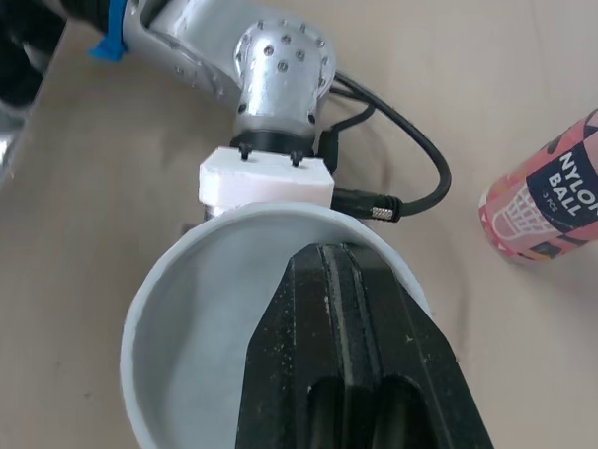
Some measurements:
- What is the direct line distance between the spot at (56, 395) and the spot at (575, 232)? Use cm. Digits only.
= 29
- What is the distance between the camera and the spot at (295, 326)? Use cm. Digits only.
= 6
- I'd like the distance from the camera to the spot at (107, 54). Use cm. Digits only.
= 21
